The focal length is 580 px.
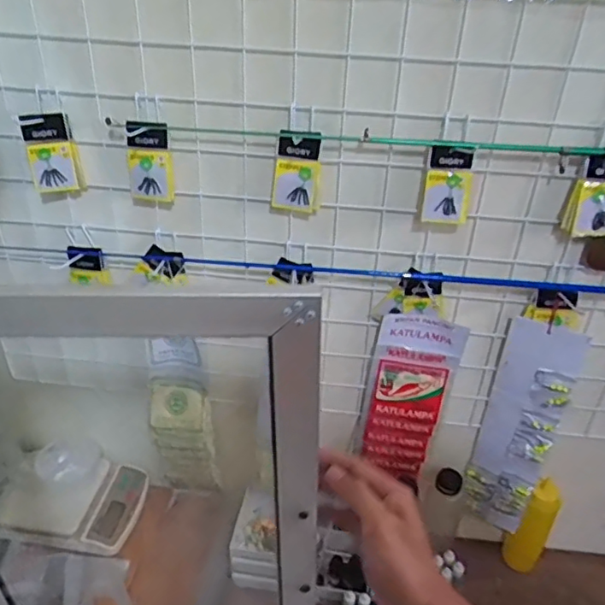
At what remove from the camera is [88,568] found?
0.841 metres

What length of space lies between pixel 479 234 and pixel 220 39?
1.233 ft

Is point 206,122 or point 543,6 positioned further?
point 206,122

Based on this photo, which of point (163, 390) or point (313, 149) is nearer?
point (313, 149)

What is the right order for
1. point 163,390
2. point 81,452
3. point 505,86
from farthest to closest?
point 81,452 → point 163,390 → point 505,86

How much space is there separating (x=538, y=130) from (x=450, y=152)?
0.097 metres

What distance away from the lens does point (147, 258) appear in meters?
0.766

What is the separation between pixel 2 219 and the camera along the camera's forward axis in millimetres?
776

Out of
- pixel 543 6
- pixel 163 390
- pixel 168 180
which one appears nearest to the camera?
pixel 543 6

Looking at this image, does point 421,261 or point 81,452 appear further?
point 81,452

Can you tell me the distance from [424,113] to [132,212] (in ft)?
1.265

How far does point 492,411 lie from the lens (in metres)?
0.842

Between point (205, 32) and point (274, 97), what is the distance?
100mm

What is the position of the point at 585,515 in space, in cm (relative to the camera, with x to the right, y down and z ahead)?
(46.2, 34.8, 94.6)

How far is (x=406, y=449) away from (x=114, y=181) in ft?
1.876

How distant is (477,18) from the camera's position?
601 millimetres

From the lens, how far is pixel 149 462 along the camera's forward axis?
100.4 centimetres

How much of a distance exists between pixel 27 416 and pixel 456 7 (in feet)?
2.910

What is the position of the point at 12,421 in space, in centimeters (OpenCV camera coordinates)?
(-49.4, 20.3, 98.7)

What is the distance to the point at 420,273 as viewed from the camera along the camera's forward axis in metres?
0.740

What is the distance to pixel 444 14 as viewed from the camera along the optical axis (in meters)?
0.599

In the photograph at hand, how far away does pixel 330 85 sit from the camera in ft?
2.130

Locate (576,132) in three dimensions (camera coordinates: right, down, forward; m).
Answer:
(0.297, -0.184, 0.629)
